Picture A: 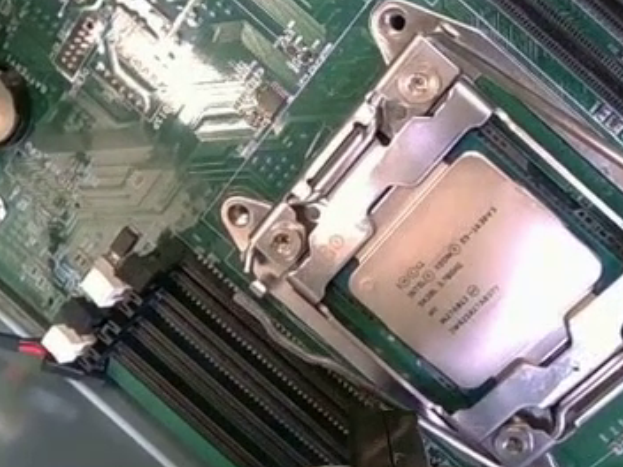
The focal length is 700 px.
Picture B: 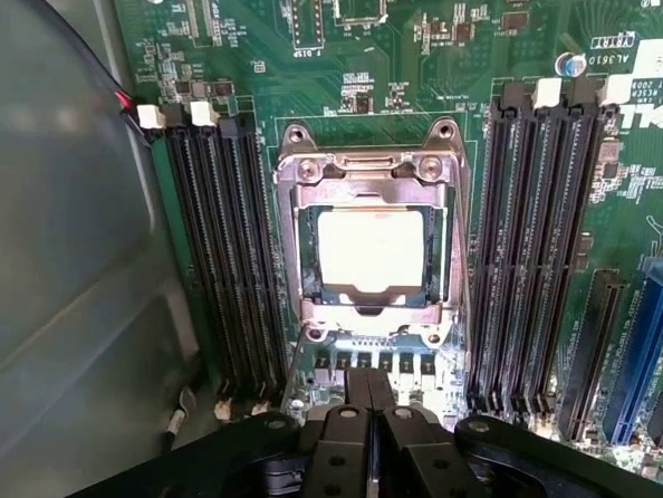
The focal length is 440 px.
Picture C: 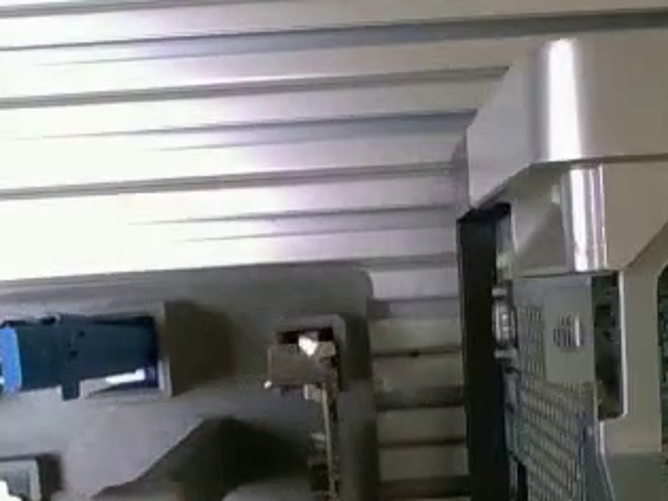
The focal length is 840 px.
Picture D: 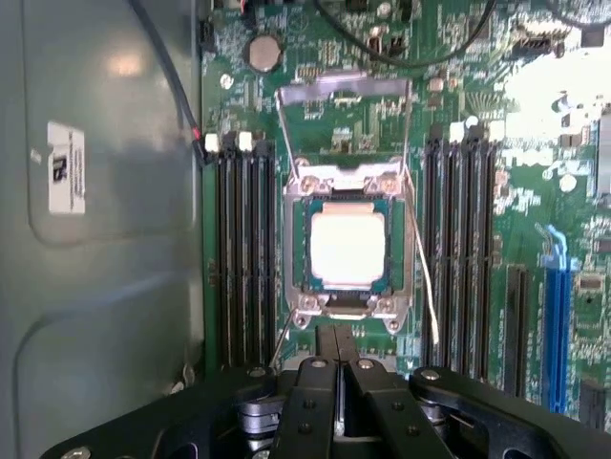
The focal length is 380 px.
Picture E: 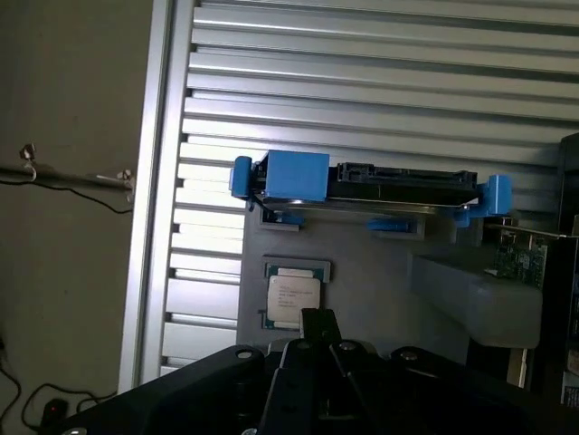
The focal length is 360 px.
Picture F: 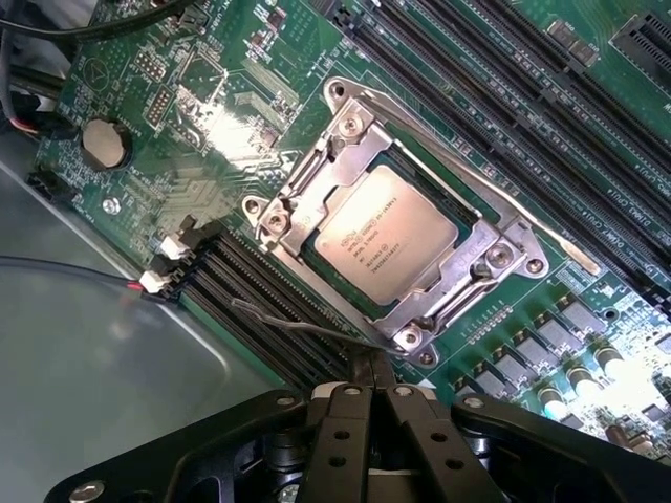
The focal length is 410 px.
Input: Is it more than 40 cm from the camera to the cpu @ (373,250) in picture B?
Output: No.
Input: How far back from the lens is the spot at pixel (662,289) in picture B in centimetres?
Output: 16.8
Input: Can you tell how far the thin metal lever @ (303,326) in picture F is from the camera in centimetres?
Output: 17.9
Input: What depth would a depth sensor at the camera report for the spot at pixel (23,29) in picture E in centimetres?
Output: 116.7
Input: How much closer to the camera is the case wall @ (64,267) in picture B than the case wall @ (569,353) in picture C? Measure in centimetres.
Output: 6.7
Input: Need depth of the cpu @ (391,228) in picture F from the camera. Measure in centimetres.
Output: 15.1
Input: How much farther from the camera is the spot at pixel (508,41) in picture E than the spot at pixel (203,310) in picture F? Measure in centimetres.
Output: 10.7
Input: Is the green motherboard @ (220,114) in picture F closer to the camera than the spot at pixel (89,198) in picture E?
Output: Yes.
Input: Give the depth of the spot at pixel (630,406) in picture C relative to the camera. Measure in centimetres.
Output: 20.8
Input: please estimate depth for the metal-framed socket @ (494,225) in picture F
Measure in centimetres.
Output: 14.6
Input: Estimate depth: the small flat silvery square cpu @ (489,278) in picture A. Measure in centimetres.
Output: 14.7
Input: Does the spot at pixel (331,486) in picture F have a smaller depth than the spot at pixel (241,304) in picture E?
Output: Yes.
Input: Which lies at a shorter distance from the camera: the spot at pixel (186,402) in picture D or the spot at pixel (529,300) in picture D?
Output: spot at pixel (186,402) in picture D
